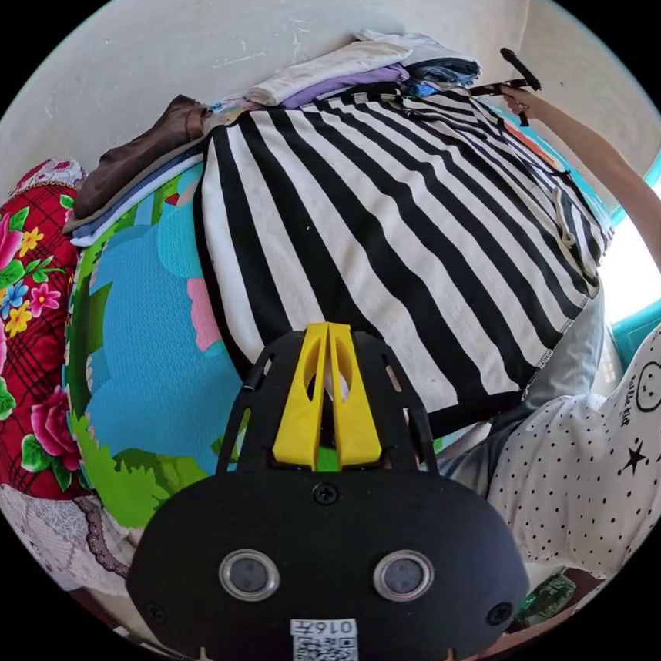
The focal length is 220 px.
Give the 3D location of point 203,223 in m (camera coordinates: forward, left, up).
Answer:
(0.304, 0.217, 0.181)

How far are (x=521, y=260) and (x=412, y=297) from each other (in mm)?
218

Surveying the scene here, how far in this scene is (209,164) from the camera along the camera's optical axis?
0.332 metres

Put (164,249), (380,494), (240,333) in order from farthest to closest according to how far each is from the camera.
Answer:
(164,249)
(240,333)
(380,494)

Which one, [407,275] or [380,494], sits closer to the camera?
[380,494]

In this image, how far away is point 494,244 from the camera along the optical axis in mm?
266

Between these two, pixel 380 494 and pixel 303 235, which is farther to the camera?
pixel 303 235

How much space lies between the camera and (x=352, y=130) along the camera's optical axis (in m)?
0.378

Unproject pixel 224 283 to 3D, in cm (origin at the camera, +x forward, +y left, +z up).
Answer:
(24.9, 13.4, 5.8)

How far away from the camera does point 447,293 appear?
0.818ft

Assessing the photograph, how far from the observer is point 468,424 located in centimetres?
20.9

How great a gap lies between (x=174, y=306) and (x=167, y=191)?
0.348 m

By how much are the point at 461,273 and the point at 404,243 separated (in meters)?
0.088

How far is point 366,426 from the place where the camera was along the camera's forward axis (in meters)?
0.070

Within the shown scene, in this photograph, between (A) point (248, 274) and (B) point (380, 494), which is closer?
(B) point (380, 494)

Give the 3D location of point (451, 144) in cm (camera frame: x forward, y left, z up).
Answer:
(34.6, -28.7, 44.0)

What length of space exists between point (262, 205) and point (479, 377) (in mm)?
401

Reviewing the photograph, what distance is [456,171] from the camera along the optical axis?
12.61 inches

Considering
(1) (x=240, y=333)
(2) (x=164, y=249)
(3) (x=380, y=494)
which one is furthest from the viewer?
(2) (x=164, y=249)

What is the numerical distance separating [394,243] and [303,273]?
0.433 ft

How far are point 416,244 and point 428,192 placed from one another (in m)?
0.128

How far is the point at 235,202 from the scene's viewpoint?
312 millimetres

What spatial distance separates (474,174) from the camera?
318 mm
